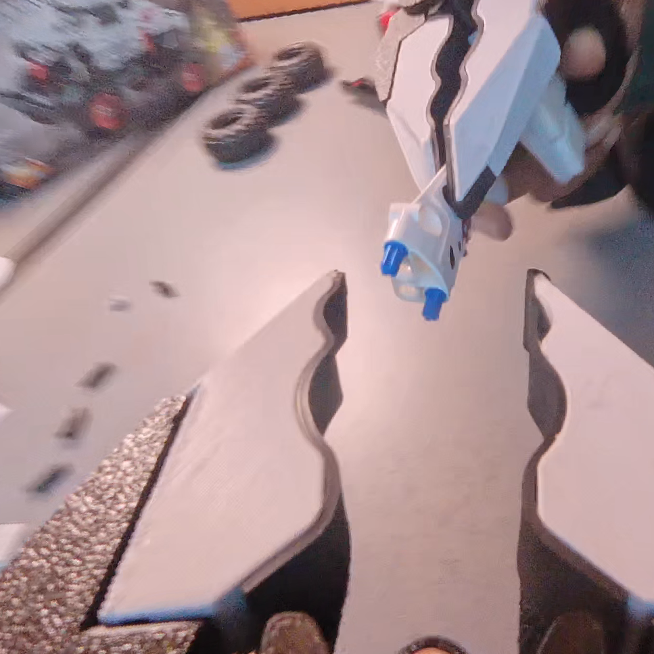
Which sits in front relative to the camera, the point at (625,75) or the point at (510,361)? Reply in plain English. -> The nearer one is the point at (625,75).
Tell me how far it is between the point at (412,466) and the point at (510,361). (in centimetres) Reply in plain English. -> Looks like 6.6 cm.
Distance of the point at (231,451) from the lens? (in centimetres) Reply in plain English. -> Close to 8.8 cm.
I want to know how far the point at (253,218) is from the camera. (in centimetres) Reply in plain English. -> 40.2 cm or so.
